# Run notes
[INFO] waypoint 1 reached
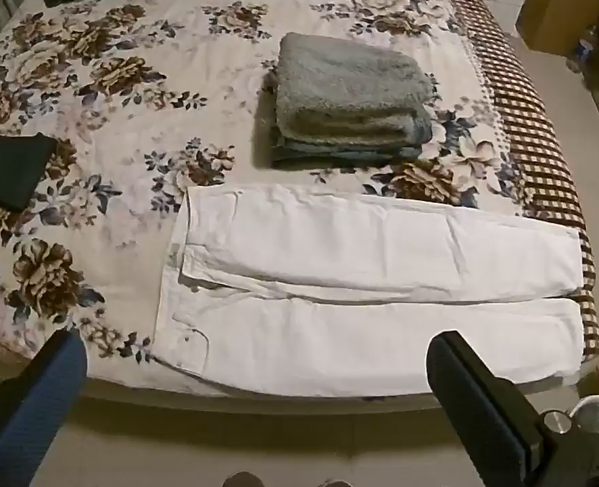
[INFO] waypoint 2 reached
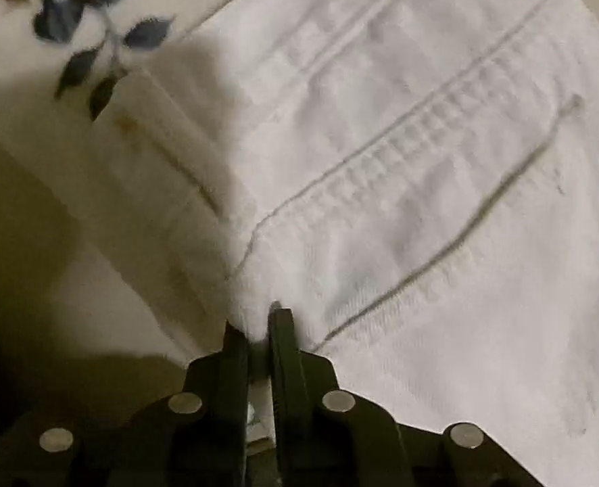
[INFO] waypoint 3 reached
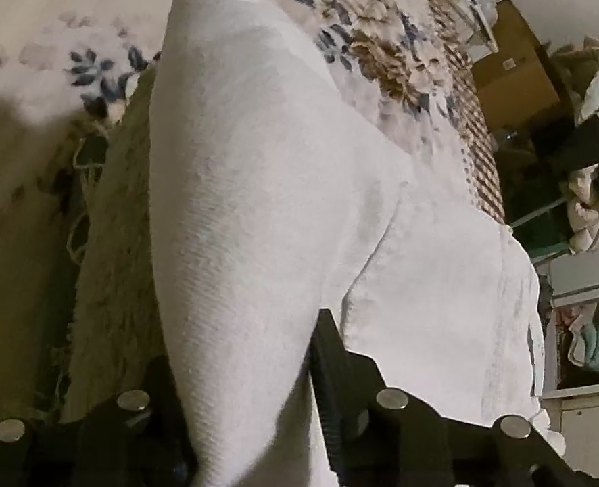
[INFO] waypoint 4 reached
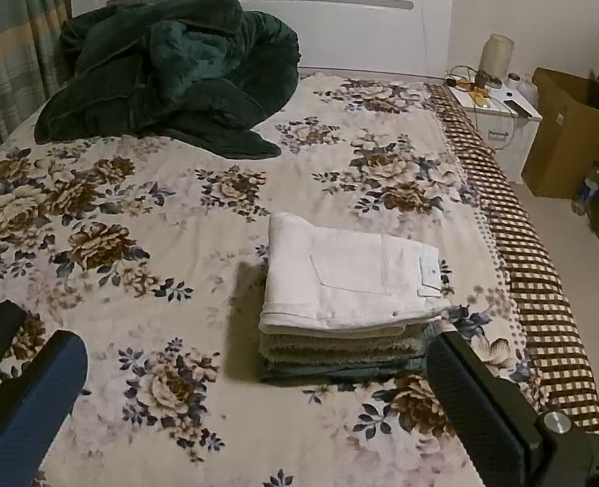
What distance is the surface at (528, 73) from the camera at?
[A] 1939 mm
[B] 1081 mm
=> [A] 1939 mm
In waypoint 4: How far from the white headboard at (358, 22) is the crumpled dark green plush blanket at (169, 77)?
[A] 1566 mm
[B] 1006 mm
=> [B] 1006 mm
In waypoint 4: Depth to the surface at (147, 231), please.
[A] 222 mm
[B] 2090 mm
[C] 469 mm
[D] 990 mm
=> [D] 990 mm
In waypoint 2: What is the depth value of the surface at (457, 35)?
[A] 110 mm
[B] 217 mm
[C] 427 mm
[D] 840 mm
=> [A] 110 mm
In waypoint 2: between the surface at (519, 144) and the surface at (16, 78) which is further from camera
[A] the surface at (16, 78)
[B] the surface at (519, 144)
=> [B] the surface at (519, 144)
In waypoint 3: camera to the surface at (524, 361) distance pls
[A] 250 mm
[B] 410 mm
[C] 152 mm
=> [A] 250 mm
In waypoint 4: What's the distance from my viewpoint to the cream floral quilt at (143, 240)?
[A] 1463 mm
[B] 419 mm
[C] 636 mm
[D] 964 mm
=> [D] 964 mm
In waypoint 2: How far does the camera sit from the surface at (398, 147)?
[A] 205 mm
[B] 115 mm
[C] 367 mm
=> [B] 115 mm
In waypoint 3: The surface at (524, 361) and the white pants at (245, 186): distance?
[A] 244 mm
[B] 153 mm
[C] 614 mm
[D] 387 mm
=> [A] 244 mm
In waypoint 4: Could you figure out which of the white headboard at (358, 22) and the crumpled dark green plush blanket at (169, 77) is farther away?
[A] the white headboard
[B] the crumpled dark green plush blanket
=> [A] the white headboard
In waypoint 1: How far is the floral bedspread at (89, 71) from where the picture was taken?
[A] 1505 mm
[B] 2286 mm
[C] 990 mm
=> [C] 990 mm
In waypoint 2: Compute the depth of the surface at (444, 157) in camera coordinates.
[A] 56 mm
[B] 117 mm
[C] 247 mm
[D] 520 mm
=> [B] 117 mm
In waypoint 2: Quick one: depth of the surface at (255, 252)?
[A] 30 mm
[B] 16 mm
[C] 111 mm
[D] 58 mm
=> [C] 111 mm
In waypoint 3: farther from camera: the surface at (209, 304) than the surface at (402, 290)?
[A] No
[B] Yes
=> [A] No
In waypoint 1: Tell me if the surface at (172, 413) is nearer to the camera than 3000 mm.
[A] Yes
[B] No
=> [A] Yes
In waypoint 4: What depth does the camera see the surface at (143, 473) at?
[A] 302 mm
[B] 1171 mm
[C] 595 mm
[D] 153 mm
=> [C] 595 mm
